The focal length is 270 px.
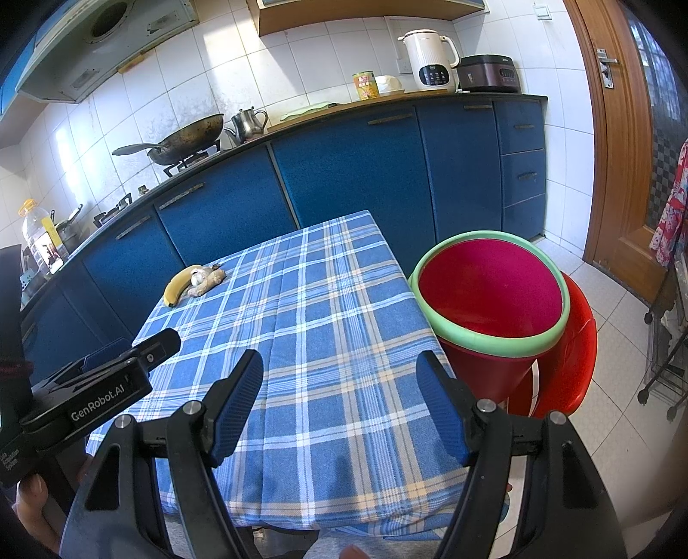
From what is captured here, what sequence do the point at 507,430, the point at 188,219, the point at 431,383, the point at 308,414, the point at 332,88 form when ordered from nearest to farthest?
the point at 507,430
the point at 431,383
the point at 308,414
the point at 188,219
the point at 332,88

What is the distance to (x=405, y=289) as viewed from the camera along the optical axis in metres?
0.336

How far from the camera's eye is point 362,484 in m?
0.162

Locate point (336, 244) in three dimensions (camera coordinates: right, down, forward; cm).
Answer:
(-1.2, -7.5, 49.0)

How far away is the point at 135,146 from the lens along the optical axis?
1.657ft

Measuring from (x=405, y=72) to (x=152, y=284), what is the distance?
147.9 cm

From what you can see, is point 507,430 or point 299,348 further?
point 299,348

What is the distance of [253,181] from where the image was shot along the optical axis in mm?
670

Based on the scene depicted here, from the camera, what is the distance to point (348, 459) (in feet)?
0.600

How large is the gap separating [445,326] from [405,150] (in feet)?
2.184

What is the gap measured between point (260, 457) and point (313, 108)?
1183 millimetres

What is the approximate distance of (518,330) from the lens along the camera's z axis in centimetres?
42.9

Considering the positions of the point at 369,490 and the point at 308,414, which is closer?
the point at 369,490

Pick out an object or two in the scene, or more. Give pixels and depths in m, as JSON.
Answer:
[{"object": "green-rimmed red plastic bin", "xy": [490, 297], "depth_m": 0.460}]

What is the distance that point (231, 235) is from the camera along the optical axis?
727 mm

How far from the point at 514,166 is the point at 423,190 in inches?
20.02

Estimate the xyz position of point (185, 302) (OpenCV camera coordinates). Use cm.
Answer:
(-33.5, 3.8, 49.4)

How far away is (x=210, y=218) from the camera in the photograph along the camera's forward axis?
68.2cm
